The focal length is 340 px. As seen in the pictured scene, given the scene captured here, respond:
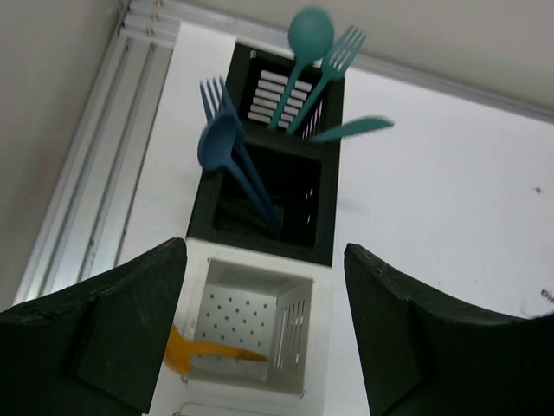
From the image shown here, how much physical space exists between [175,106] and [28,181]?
0.578 feet

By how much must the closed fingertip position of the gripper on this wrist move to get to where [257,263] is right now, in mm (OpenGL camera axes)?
(-7, -19, -84)

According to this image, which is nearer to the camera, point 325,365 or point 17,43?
point 325,365

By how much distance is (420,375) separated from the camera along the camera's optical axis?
0.07 metres

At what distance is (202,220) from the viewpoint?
0.765 ft

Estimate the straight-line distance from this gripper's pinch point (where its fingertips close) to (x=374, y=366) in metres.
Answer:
0.07

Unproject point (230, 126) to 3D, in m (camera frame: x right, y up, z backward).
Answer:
(-0.031, 0.057, -0.229)

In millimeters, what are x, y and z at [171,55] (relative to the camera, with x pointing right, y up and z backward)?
(-140, 208, -450)

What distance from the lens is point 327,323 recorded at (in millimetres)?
231

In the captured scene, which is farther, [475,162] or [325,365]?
[475,162]

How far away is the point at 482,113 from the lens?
0.56m

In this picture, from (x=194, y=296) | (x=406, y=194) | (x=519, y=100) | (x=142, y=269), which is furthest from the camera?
(x=519, y=100)

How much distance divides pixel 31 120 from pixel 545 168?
2.334 ft

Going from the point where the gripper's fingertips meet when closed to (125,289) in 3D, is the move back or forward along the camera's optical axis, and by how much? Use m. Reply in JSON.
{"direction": "back", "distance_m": 0.056}

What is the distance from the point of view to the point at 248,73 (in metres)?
0.29

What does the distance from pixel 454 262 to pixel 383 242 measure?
10.3cm

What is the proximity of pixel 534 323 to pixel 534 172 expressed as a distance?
24.90 inches

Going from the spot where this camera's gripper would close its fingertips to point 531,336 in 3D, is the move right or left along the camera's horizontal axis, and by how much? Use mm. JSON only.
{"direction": "right", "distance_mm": 39}

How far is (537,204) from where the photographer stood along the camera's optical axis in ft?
1.69

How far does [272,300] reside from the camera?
33.0 cm

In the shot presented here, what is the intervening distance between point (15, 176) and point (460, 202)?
0.53 m

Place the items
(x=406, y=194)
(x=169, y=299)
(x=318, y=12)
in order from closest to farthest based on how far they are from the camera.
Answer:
(x=169, y=299), (x=318, y=12), (x=406, y=194)

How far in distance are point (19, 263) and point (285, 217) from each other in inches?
10.43

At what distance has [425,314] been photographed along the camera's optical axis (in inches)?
2.80

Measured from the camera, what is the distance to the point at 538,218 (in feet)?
1.66

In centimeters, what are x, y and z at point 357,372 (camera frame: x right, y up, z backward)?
(8.4, -16.8, -35.3)
